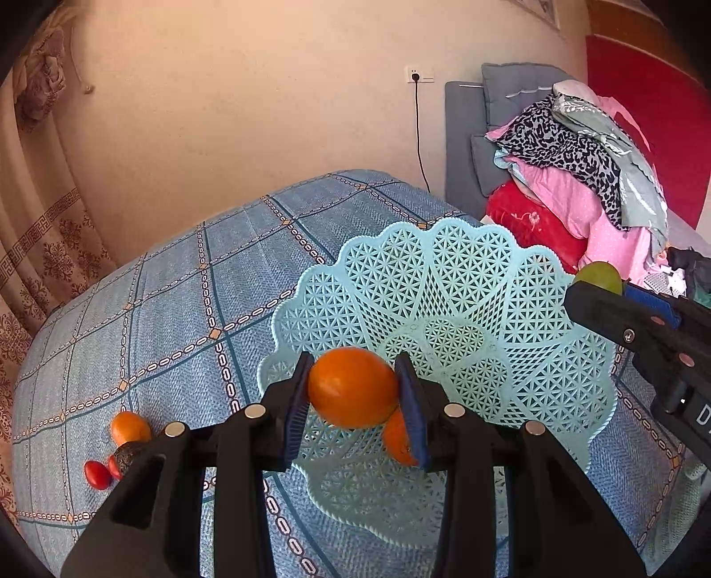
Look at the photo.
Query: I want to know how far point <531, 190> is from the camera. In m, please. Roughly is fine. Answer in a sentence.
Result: The camera is separated from point <531, 190> by 1.01 m.
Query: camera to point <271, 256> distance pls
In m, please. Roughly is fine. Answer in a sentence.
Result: From where the picture was taken, point <271, 256> is about 0.31 m away.
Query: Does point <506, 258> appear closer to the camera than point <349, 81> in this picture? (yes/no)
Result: yes
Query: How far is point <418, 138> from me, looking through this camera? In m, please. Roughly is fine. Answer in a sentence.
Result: The distance from the camera to point <418, 138> is 1.21 m.
